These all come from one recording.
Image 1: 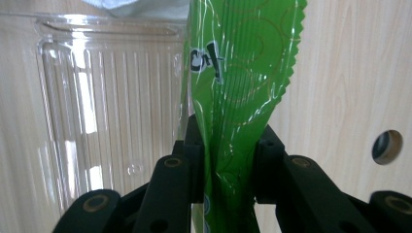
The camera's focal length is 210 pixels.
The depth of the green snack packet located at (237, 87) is 0.068 m.
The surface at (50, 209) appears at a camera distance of 0.213 m.
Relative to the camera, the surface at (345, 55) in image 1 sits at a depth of 0.240 m.
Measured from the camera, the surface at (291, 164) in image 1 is 0.072 m away.
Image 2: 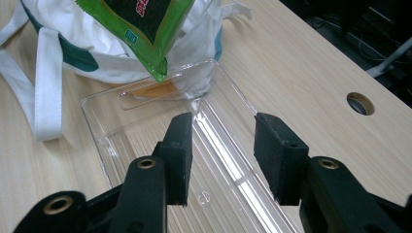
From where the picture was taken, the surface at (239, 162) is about 0.274 m away.
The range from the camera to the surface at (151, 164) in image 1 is 0.223 m.
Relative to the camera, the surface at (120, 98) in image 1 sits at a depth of 0.204 m.
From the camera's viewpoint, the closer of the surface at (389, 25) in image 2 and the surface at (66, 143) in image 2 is the surface at (66, 143) in image 2.
